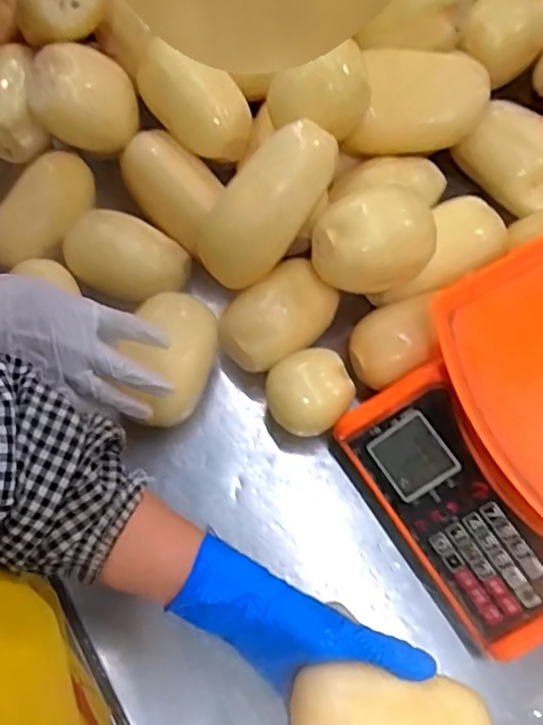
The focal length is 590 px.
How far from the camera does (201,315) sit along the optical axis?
0.556 metres

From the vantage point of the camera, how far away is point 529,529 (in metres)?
0.461

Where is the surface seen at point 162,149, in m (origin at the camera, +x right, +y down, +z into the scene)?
(-0.111, -0.204, 0.615)

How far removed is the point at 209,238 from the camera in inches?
21.62

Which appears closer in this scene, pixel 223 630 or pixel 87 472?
pixel 87 472

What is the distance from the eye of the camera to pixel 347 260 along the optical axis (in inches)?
20.59

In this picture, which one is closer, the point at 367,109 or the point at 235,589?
the point at 235,589

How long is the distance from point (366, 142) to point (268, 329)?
19.5 centimetres

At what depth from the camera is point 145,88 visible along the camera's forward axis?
622 mm

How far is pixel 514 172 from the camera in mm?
646

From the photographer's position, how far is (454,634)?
19.34 inches

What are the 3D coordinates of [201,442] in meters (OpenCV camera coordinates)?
(-0.068, 0.079, 0.555)

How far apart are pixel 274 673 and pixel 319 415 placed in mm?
223

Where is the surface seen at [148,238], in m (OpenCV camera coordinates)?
(-0.120, -0.114, 0.580)

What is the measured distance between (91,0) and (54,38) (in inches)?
1.91

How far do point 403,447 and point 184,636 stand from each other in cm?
25.0

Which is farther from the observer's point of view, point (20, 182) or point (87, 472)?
point (20, 182)

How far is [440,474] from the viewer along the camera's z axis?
49.5cm

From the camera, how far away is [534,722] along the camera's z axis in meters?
0.437

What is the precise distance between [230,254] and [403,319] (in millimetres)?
163

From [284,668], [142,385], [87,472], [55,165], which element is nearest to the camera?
[87,472]

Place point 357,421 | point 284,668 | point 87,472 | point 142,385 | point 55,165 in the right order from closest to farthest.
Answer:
point 87,472, point 284,668, point 142,385, point 357,421, point 55,165

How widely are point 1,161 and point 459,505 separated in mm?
548
